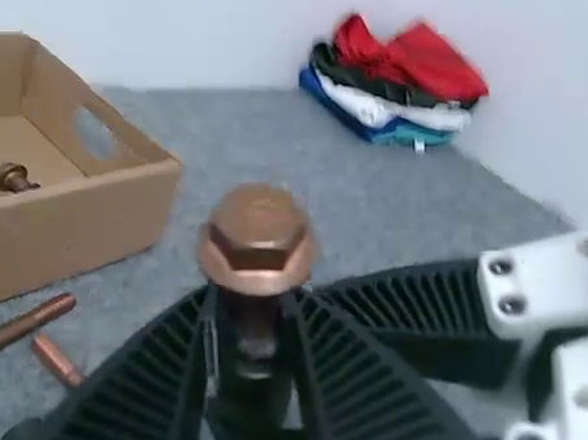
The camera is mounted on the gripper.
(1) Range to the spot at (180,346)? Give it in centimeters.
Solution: 10.9
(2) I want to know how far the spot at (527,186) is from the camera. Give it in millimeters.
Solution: 703
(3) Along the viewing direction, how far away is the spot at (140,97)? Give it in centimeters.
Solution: 56.1
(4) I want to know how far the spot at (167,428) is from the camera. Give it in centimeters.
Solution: 8.8
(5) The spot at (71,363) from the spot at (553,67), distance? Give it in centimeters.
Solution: 58.3
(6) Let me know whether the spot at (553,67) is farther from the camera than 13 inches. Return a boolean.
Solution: True
